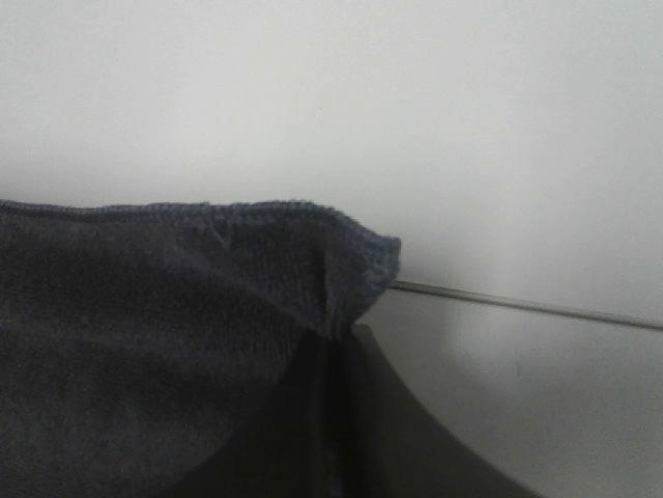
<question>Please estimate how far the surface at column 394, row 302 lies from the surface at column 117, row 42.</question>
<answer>roughly 19.1 centimetres</answer>
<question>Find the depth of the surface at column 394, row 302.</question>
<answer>roughly 17.3 centimetres</answer>
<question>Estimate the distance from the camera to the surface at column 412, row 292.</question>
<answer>roughly 17.3 centimetres</answer>
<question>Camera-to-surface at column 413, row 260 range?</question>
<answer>roughly 17.6 centimetres</answer>
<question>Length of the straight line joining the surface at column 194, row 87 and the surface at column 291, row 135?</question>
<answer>roughly 5.7 centimetres</answer>
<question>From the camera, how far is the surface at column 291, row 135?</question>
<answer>roughly 21.0 centimetres</answer>
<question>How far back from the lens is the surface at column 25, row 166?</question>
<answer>roughly 23.9 centimetres</answer>
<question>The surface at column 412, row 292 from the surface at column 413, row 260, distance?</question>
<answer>roughly 1.1 centimetres</answer>
